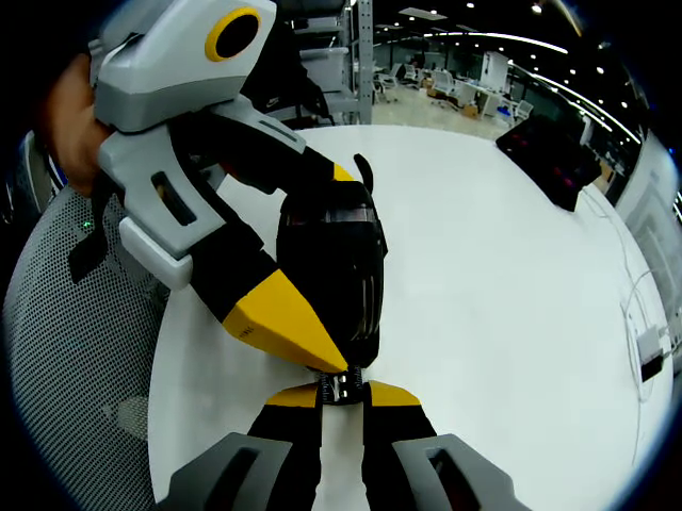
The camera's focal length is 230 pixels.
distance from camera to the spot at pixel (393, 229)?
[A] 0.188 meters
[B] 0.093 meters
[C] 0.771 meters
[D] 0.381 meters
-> [A] 0.188 meters
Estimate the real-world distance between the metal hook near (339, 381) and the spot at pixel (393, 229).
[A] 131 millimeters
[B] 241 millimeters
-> [A] 131 millimeters
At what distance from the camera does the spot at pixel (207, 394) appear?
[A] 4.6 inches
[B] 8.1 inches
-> [A] 4.6 inches
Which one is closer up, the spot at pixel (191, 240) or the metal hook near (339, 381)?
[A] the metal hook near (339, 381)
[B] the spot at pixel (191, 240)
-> [B] the spot at pixel (191, 240)
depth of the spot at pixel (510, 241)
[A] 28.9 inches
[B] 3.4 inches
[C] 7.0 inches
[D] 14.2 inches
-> [C] 7.0 inches
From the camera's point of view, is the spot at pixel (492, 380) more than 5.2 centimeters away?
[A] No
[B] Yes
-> [B] Yes
